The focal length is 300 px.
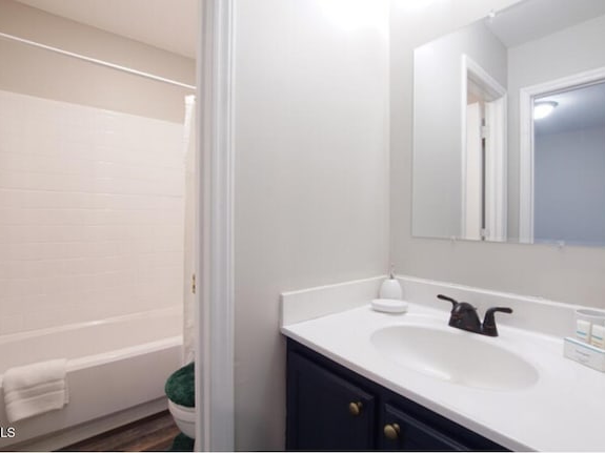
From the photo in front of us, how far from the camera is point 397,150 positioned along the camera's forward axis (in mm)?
1360

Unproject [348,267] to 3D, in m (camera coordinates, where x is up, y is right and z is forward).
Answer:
(-0.17, 0.19, 1.24)

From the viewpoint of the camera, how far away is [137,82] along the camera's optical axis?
235 cm

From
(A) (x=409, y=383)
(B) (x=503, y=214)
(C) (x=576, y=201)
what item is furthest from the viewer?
(B) (x=503, y=214)

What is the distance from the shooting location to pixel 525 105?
99cm

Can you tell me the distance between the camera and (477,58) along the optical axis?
1.12m

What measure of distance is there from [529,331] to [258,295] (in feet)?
2.95

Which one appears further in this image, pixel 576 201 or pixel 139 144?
pixel 139 144

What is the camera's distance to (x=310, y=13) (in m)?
1.10

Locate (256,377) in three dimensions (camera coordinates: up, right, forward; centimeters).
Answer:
(-51, -15, 101)

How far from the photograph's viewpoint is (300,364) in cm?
99

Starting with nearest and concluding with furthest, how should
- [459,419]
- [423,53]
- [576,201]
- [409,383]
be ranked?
1. [459,419]
2. [409,383]
3. [576,201]
4. [423,53]

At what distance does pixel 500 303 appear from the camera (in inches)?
40.4

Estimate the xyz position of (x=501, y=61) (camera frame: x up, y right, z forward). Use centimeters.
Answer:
(60, 72, 105)

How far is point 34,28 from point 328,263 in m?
2.41

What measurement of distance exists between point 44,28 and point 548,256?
3.01 meters

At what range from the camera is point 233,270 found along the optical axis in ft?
3.09

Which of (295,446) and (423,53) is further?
(423,53)

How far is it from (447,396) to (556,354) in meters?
0.45

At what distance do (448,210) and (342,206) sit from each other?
436 millimetres

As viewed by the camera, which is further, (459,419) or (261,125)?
(261,125)

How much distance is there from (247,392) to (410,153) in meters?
1.14

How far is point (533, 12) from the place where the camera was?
3.23 ft
